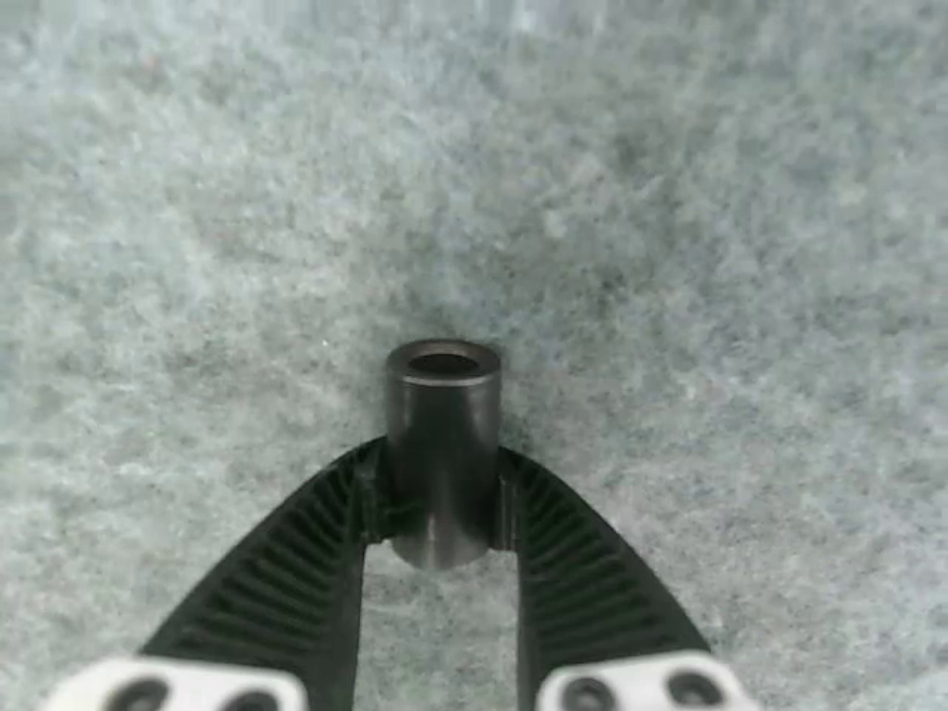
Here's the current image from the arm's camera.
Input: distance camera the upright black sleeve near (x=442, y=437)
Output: Around 103 mm.
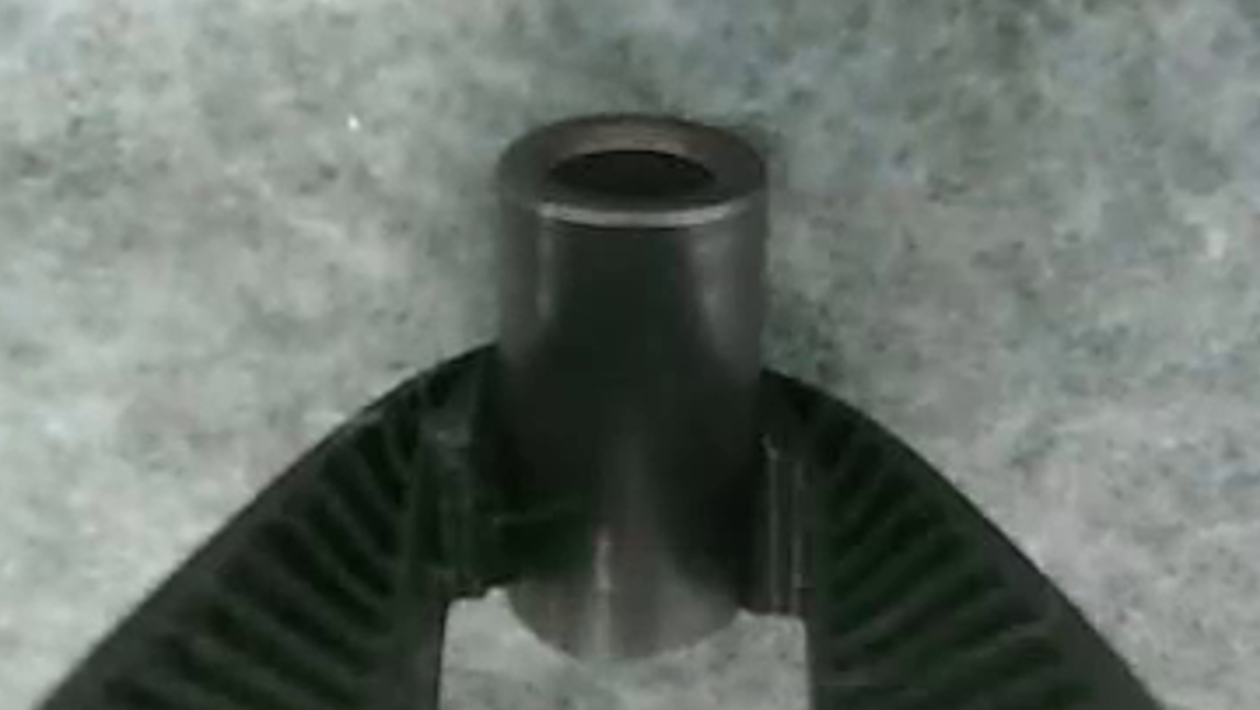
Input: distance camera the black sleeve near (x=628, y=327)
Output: Around 102 mm.
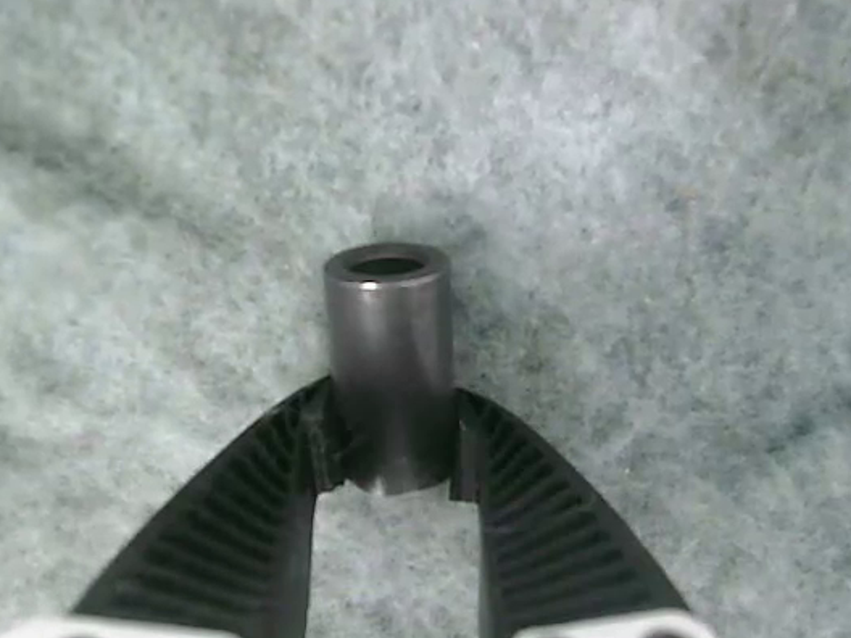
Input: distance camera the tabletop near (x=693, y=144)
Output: Around 115 mm.
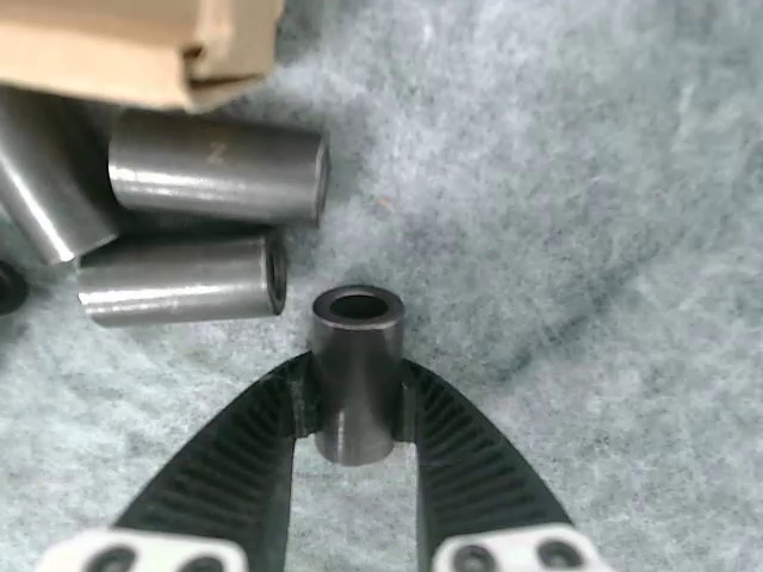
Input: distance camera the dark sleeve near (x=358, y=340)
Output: Around 99 mm.
